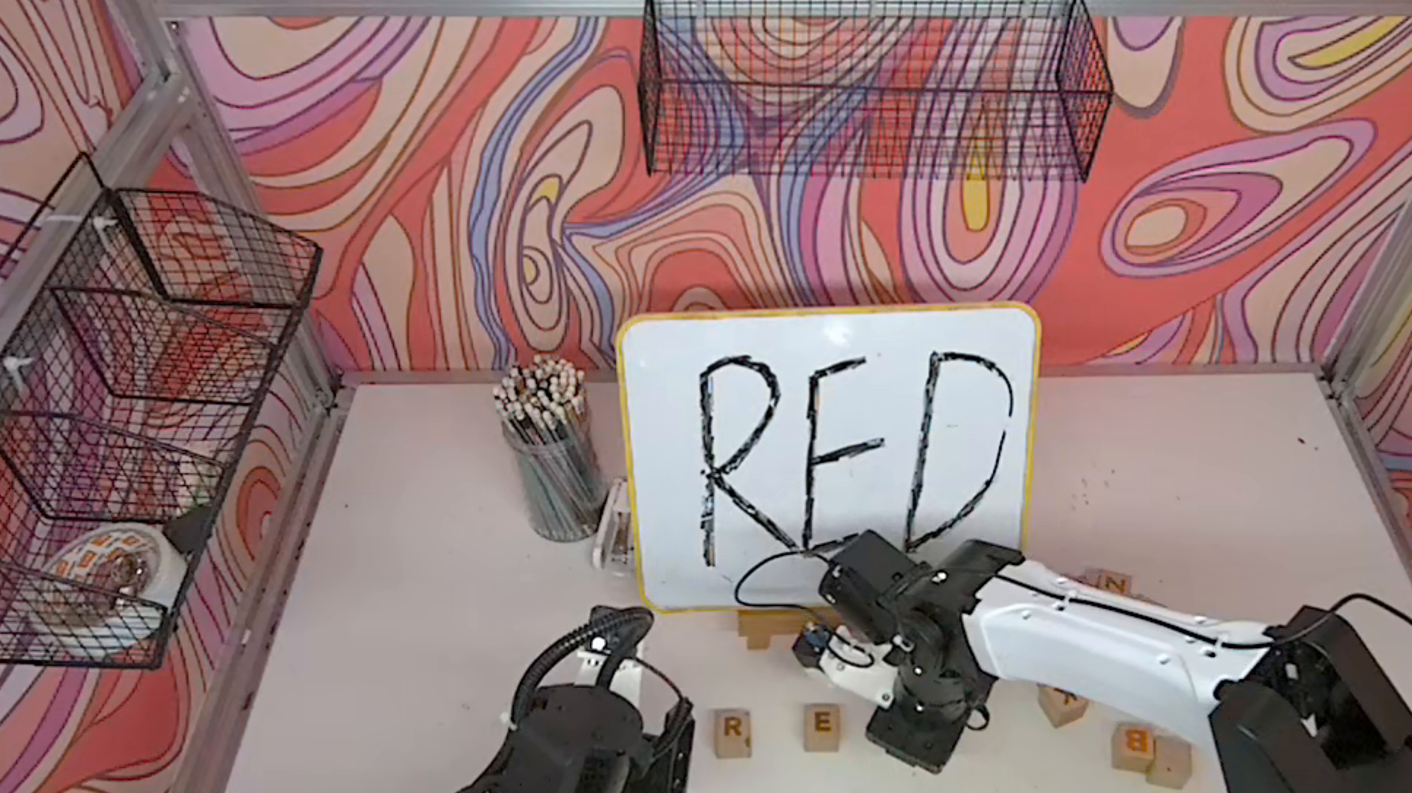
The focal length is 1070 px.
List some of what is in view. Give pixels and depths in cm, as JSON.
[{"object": "wooden block letter R", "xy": [733, 733], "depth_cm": 91.8}, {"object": "cup of pencils", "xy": [543, 408], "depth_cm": 94.7}]
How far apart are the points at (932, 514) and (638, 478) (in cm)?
25.7
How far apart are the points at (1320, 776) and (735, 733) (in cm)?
51.6
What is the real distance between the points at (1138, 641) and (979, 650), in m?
0.11
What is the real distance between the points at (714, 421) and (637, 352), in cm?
8.6
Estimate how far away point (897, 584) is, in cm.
75.1
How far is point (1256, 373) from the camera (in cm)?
126.2
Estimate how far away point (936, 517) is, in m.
0.94
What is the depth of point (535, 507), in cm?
104.9
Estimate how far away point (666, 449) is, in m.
0.91
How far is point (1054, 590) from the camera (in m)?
0.63
